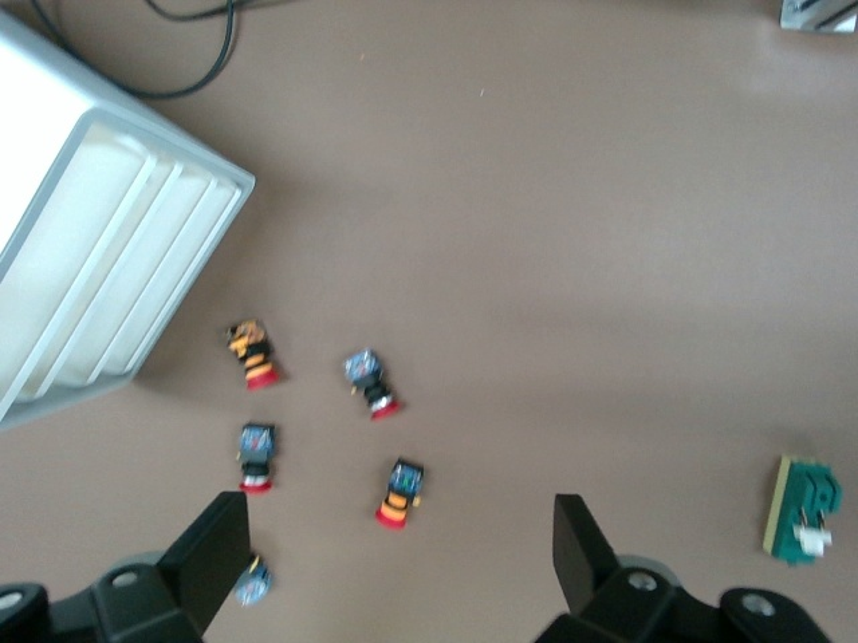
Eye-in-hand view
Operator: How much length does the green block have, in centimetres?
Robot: 12.6 centimetres, roughly.
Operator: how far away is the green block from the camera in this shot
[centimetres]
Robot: I'd say 58.6 centimetres.
